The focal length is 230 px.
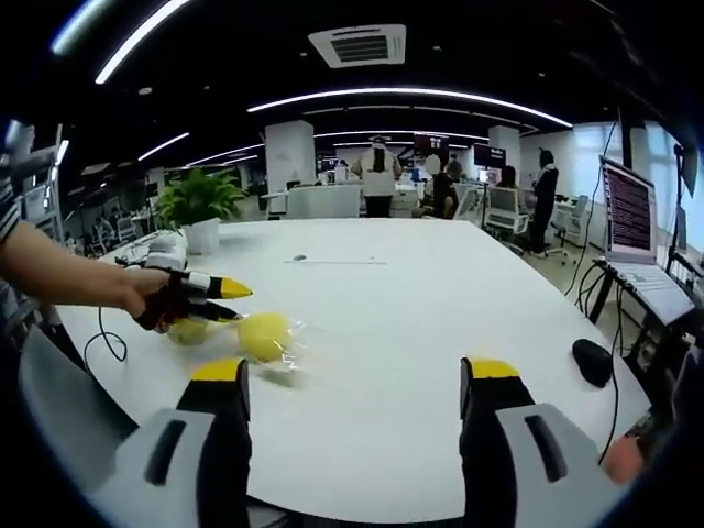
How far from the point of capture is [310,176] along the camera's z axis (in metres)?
5.081

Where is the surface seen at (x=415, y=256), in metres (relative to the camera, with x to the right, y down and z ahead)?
(0.171, -0.009, 0.637)

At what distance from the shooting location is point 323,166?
529.5cm

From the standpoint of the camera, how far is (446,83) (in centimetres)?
281.4

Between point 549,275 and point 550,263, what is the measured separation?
0.470 m

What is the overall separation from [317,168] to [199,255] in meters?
5.079

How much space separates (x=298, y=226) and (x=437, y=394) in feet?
3.160

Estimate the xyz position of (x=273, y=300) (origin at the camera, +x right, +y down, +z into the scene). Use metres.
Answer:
(-0.164, 0.083, 0.445)

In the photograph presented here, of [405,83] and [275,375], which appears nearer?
[275,375]

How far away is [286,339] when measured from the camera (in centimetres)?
30.1

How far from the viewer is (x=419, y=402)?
220mm

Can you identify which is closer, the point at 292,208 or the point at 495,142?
the point at 292,208

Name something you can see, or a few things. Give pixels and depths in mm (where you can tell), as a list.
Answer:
- open laptop (638,235)
- black cable (112,345)
- dark computer mouse (591,361)
- potted plant (198,204): 683 mm
- round yellow silicone block (264,337): 285 mm
- ceiling vent (358,47)

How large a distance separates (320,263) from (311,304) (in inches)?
8.02

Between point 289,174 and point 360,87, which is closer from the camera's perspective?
point 360,87

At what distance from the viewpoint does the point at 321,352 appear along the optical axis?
30.8 cm

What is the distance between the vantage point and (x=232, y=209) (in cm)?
80.4

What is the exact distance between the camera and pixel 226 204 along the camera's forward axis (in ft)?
2.504
